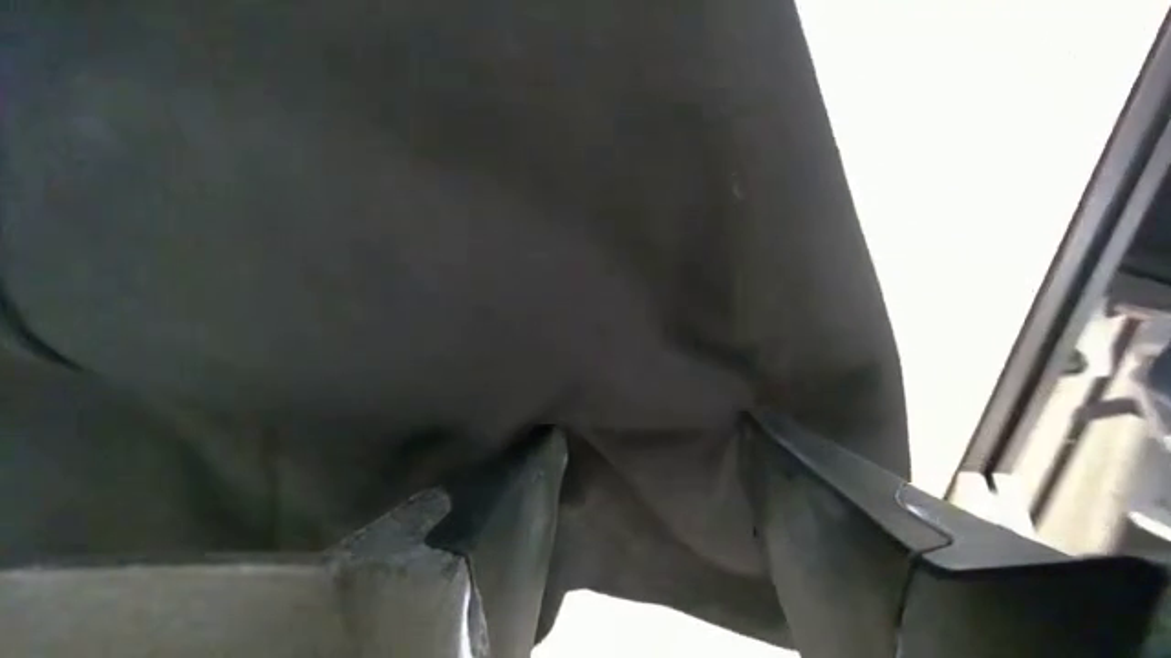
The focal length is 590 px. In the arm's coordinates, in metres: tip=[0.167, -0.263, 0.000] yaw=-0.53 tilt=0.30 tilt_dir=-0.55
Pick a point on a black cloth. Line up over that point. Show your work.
Black cloth: pixel (639, 465)
Going straight down, the gripper lands at: (645, 438)
Offset right in the image ≈ -0.002 m
Offset up in the image ≈ -0.004 m
Image right, in the arm's axes = (cos(yaw), sin(yaw)) = (cos(-0.53), sin(-0.53)) = (0.863, -0.506)
Image up, in the arm's axes = (-sin(yaw), cos(yaw)) = (0.506, 0.863)
Move = offset right * image right + offset up * image up = -0.002 * (0.863, -0.506) + (-0.004) * (0.506, 0.863) = (-0.004, -0.002) m
Goal = tip + move = (0.167, -0.263) + (-0.004, -0.002) = (0.163, -0.265) m
Distance to move = sqrt((-0.004)^2 + (-0.002)^2) = 0.004 m
Lined up before moving (within 0.02 m)? 0.004 < 0.02, so yes
